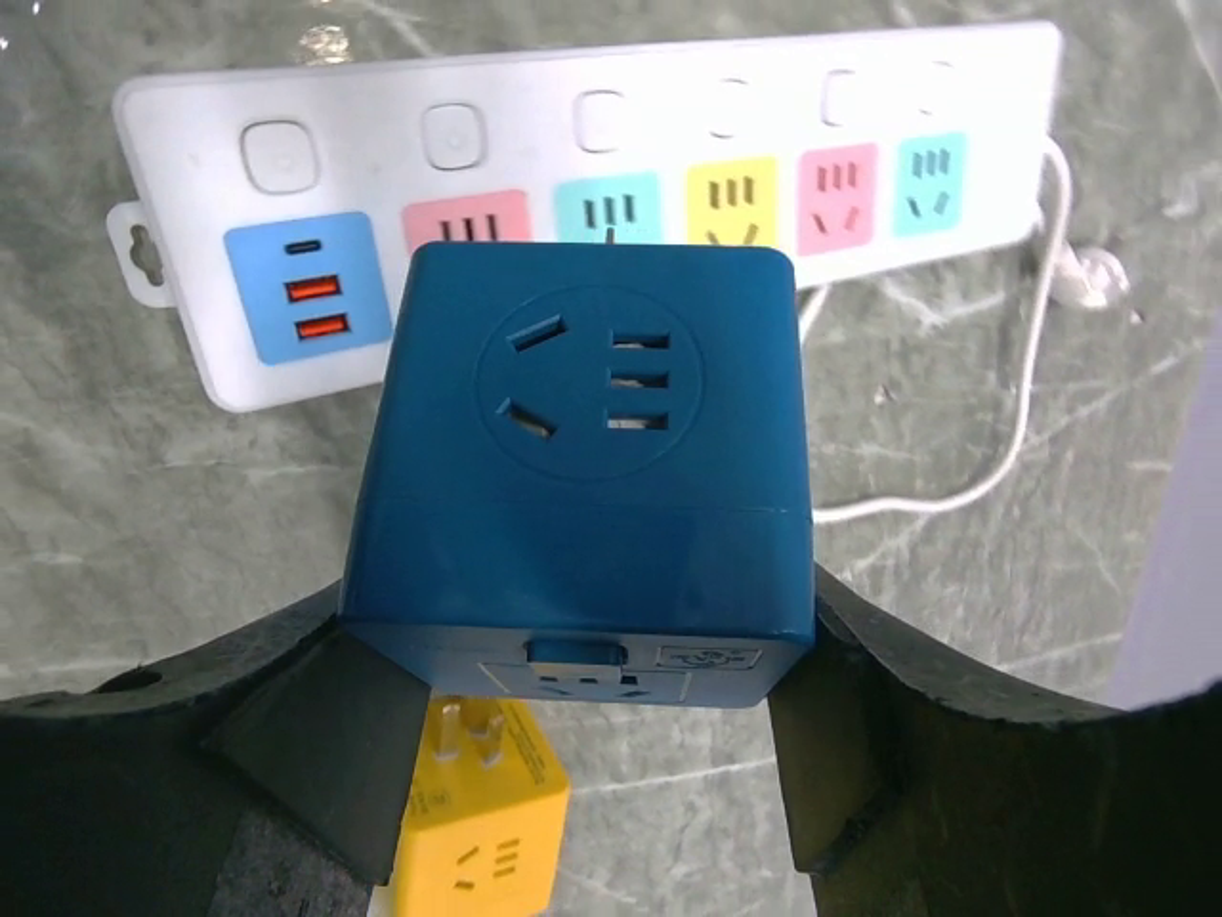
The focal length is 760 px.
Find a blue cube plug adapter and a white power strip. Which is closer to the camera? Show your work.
Blue cube plug adapter: at (573, 440), depth ≈ 9.9 cm
White power strip: at (382, 115), depth ≈ 18.1 cm
Compare the depths: 9.9 < 18.1
Closer to the camera: blue cube plug adapter
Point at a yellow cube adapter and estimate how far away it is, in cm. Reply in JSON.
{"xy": [478, 822], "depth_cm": 24.4}
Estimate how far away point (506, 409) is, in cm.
10.2
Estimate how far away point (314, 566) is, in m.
0.25
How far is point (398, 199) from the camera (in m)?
0.19
